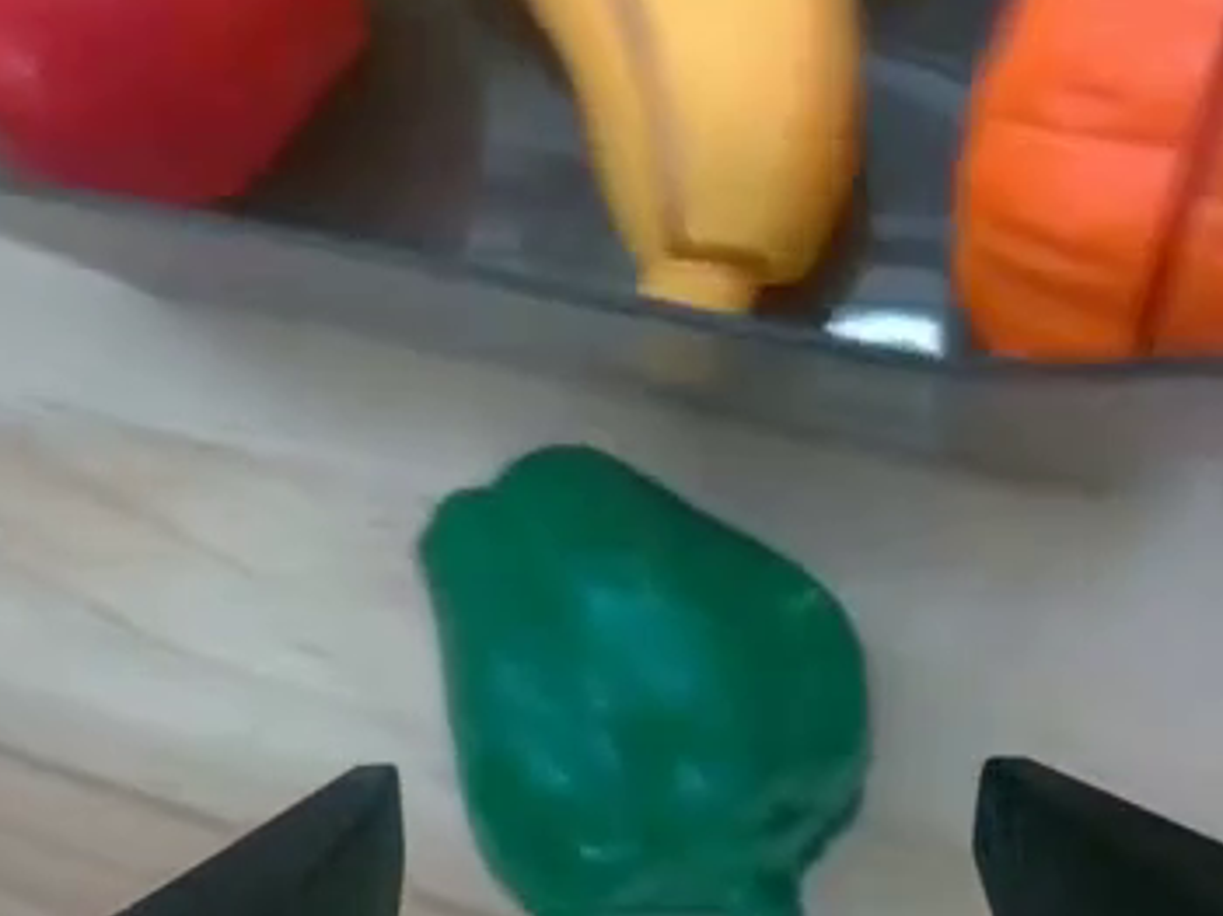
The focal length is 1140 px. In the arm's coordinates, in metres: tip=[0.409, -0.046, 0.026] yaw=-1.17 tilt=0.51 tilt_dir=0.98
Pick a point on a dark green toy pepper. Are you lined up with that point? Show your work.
Dark green toy pepper: pixel (655, 669)
Where the gripper would land: (693, 802)
Error right in the picture ≈ -0.002 m
Error up in the picture ≈ 0.013 m
Picture right, in the arm's axes = (cos(yaw), sin(yaw)) = (cos(-1.17), sin(-1.17)) = (0.390, -0.921)
Picture up, in the arm's axes = (-sin(yaw), cos(yaw)) = (0.921, 0.390)
Move = error right * picture right + error up * picture up = -0.002 * (0.390, -0.921) + 0.013 * (0.921, 0.390) = (0.011, 0.007) m
New position = tip + move = (0.409, -0.046) + (0.011, 0.007) = (0.420, -0.039) m
Distance to move = sqrt(0.011^2 + 0.007^2) = 0.013 m
Lined up (within 0.02 m)? 0.013 < 0.02, so yes
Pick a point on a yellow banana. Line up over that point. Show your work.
Yellow banana: pixel (707, 54)
Where the gripper would land: (693, 802)
Error right in the picture ≈ 0.002 m
Error up in the picture ≈ 0.076 m
Picture right, in the arm's axes = (cos(yaw), sin(yaw)) = (cos(-1.17), sin(-1.17)) = (0.390, -0.921)
Picture up, in the arm's axes = (-sin(yaw), cos(yaw)) = (0.921, 0.390)
Move = error right * picture right + error up * picture up = 0.002 * (0.390, -0.921) + 0.076 * (0.921, 0.390) = (0.071, 0.028) m
New position = tip + move = (0.409, -0.046) + (0.071, 0.028) = (0.480, -0.018) m
Distance to move = sqrt(0.071^2 + 0.028^2) = 0.076 m
Already lined up (within 0.02 m)? 0.076 >= 0.02, so no
